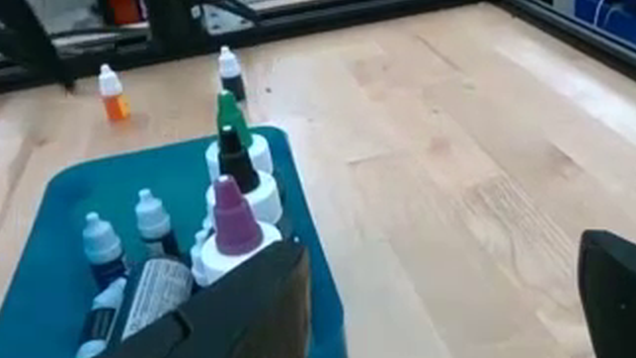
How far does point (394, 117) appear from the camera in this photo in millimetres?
506

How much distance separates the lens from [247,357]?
0.072 metres

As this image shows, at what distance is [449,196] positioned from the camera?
40.0cm

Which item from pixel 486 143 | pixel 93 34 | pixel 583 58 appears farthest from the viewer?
pixel 93 34

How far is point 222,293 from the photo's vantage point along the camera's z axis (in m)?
0.081

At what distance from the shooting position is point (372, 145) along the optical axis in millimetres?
473

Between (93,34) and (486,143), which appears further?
(93,34)

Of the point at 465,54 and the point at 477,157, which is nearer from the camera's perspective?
the point at 477,157

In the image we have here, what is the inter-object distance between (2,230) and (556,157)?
0.375m

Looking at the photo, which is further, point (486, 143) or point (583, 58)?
point (583, 58)

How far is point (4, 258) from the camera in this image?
422 millimetres

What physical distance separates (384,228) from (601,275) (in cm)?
29.3

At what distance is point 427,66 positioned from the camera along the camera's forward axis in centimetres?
58.9

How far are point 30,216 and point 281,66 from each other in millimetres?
276

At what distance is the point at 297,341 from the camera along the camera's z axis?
0.300ft

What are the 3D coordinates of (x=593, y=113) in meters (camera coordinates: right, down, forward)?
(0.210, -0.049, 0.463)

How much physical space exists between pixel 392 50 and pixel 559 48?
0.541 ft

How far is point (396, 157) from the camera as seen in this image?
0.454 m

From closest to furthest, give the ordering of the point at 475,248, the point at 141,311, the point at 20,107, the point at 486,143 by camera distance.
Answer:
1. the point at 141,311
2. the point at 475,248
3. the point at 486,143
4. the point at 20,107

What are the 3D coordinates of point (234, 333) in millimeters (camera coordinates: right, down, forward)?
(-9, 16, 70)

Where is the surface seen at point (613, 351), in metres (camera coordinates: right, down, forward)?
(0.043, 0.025, 0.089)

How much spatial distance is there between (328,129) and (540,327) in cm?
25.5

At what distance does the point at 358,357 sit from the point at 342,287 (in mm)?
49
